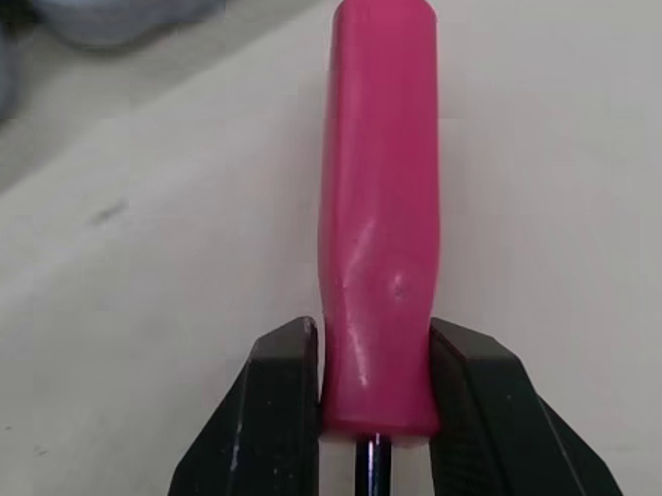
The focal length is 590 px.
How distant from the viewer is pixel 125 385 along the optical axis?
0.113 meters

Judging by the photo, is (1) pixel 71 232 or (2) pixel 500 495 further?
(1) pixel 71 232

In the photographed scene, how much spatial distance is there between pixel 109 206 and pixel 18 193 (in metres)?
0.019

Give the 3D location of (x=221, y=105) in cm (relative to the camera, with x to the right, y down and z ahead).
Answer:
(-2.5, -3.3, 13.8)

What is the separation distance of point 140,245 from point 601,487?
9.7 cm

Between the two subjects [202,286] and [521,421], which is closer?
[521,421]

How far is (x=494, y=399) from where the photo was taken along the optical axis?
7.0 cm

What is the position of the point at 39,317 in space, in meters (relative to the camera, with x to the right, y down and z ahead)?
(-0.059, 0.014, 0.116)

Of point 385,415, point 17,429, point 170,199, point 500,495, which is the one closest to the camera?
point 500,495

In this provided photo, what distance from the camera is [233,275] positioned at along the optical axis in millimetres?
124

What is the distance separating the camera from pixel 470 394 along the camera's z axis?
72mm

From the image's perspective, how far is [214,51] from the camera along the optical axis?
0.143 meters

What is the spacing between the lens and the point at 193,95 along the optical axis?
5.46 inches

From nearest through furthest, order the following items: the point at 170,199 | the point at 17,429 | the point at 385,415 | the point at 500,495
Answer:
the point at 500,495 → the point at 385,415 → the point at 17,429 → the point at 170,199

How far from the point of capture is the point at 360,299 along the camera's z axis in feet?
0.291

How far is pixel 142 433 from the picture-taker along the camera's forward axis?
0.110 metres

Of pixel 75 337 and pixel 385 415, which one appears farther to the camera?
pixel 75 337

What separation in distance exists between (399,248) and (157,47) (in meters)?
0.087

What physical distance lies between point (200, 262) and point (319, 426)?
0.172 feet

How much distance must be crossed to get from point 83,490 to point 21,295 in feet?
0.135

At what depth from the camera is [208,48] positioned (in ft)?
0.470

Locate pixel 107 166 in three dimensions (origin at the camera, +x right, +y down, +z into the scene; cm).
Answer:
(-4.9, -1.8, 13.0)
